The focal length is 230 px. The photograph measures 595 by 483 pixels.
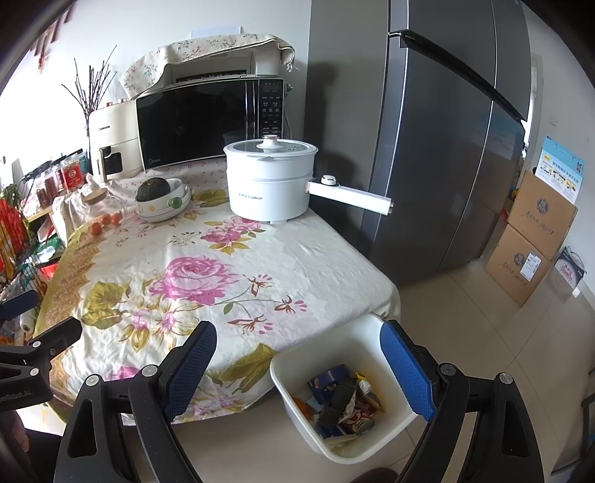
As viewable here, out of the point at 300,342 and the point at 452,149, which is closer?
the point at 300,342

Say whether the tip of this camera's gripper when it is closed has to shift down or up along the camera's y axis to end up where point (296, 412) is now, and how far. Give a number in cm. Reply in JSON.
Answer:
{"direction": "down", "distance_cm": 17.4}

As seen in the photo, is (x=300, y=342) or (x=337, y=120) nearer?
(x=300, y=342)

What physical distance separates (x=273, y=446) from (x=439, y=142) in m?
0.851

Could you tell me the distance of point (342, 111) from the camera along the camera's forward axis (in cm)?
58.3

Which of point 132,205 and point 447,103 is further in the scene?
point 132,205

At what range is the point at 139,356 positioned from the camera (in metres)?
0.259

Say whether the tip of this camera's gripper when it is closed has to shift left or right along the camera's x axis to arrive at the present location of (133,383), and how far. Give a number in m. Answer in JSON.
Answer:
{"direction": "left", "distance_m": 0.062}

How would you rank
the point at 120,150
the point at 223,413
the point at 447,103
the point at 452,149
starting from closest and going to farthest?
the point at 223,413, the point at 447,103, the point at 452,149, the point at 120,150

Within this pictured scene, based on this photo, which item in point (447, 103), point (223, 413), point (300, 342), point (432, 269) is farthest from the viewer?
point (432, 269)

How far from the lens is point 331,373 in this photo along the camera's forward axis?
49.5 cm

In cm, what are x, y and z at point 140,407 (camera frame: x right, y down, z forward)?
(-5.1, 4.7, 4.9)

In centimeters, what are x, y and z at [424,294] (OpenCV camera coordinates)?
(49.4, 12.9, 79.9)

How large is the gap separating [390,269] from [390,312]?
0.309 m

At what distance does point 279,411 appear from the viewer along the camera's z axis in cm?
47.6

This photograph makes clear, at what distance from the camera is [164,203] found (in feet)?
1.674

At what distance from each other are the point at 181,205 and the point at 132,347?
371 mm

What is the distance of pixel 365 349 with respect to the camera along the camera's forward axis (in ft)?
1.464

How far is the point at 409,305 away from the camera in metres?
0.750

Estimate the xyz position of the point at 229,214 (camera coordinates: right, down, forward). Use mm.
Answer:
(-186, -125, 585)

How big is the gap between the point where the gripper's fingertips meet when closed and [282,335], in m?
0.198

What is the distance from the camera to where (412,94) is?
0.349m

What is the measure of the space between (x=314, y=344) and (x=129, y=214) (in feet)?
2.193

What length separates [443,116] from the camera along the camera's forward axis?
399 mm

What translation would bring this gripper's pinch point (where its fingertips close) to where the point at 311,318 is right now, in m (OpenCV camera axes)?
(0.018, 0.050, 0.211)

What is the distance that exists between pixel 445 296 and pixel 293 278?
2.381 ft

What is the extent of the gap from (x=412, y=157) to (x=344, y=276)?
13.06 inches
